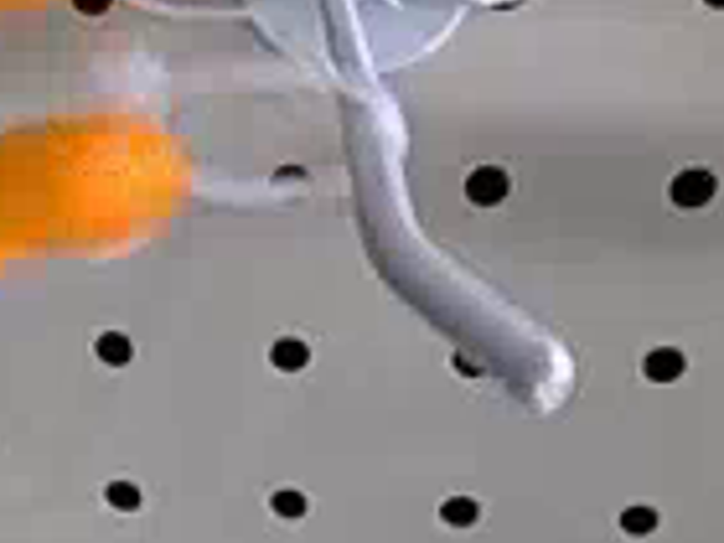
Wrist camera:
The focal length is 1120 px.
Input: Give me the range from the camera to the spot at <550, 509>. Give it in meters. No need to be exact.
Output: about 0.20 meters
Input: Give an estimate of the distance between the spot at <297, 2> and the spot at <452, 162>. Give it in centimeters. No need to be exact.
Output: about 3 centimeters
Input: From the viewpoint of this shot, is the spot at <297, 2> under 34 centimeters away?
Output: yes
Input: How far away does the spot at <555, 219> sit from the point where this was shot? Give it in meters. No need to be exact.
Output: about 0.18 meters
